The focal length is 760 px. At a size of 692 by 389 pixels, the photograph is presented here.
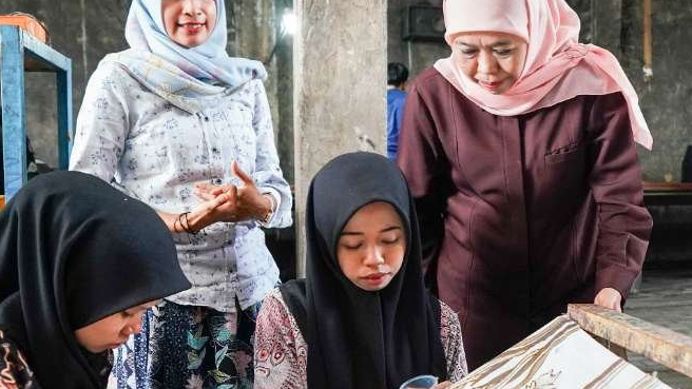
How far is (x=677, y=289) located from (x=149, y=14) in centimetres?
632

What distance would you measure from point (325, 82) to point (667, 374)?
2421mm

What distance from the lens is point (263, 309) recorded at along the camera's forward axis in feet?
5.45

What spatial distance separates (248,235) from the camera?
201cm

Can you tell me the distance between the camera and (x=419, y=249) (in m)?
1.67

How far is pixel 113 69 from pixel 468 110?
2.94 ft

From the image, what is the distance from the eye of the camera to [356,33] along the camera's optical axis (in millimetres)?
2652

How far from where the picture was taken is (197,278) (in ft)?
6.20

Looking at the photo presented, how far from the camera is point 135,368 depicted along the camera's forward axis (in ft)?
6.09

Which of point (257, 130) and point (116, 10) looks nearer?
point (257, 130)

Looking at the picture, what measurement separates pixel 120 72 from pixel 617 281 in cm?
130

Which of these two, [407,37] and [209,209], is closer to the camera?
[209,209]

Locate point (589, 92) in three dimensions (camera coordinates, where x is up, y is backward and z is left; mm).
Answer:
(241, -1880, -575)

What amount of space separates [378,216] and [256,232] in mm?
584

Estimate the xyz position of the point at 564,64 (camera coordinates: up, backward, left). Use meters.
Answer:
(0.31, -1.88, -0.52)

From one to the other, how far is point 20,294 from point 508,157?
1.17 m

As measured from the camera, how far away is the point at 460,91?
76.4 inches

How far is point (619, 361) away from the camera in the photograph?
51.4 inches

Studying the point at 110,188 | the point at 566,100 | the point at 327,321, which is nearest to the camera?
the point at 110,188

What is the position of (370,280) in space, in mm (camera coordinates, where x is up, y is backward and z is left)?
(-179, -1574, -50)

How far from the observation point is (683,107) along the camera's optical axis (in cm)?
961

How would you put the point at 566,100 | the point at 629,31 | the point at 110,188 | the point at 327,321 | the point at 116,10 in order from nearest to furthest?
the point at 110,188 < the point at 327,321 < the point at 566,100 < the point at 116,10 < the point at 629,31

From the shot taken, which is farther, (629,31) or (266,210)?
(629,31)
